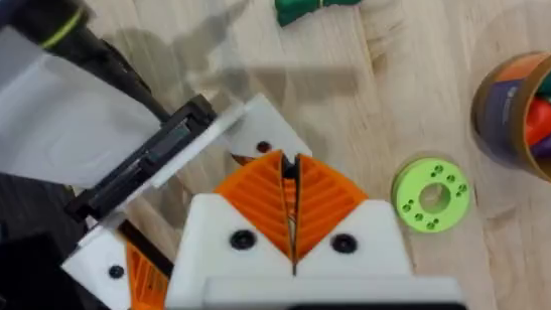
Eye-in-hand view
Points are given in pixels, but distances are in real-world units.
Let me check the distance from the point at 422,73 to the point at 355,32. 9.1 cm
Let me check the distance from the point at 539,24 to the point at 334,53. 23.6 cm
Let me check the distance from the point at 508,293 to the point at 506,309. 2.3 cm
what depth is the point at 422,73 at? 40.9 cm
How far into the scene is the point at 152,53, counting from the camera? 39.1 cm
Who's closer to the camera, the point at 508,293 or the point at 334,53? The point at 334,53
